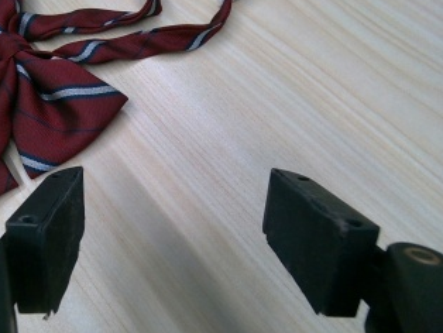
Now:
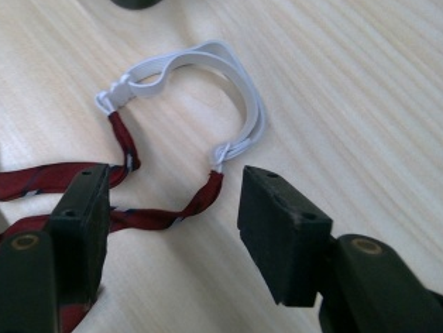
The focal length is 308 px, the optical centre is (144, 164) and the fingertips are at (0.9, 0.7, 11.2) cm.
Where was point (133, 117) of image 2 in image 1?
out of view
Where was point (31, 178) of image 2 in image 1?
[68, 17]
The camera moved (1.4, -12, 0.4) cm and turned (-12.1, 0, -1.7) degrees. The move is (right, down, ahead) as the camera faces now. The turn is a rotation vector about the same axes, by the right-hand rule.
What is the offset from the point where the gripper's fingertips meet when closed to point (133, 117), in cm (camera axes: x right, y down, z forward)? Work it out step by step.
Match in image 1: out of view, so can't triangulate
Depth by eye ≈ 14.8 cm
Right of the camera = (x - centre x) * depth / focal length = (133 - 144) * 14.8 / 308 = -0.5 cm
Down from the camera = (y - centre y) * depth / focal length = (117 - 164) * 14.8 / 308 = -2.3 cm
From the fingertips = (right, down, depth) - fingertips = (-0.5, -2.3, 14.8) - (0.9, 0.7, 11.2) = (-1.4, -3.0, 3.6) cm
Would closing now pinch that exact spot? no
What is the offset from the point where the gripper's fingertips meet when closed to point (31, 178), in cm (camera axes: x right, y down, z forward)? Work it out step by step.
Match in image 1: (68, 17)
Lens distortion: small
With the camera's turn undone = (68, 17) rotated by (12.1, 0, 1.7) degrees = (63, -76)
Disparity in y = -76 - 178 = -254 px
Pixels from centre = -76 - 164 = -240 px
Depth = (focal length * move down - pixels from centre * move ahead) / disparity = (308 * (-12) - (-240) * 0.4) / (-254) = (-3696 - (-96)) / (-254) = -3600 / (-254) = 14.2 cm
Right of the camera = (x - centre x) * depth / focal length = (31 - 144) * 14.2 / 308 = -5.2 cm
Down from the camera = (y - centre y) * depth / focal length = (178 - 164) * 14.2 / 308 = 0.6 cm
From the fingertips = (right, down, depth) - fingertips = (-5.2, 0.6, 14.2) - (0.9, 0.7, 11.2) = (-6.1, -0.1, 3.0) cm
Would closing now pinch that exact spot? no
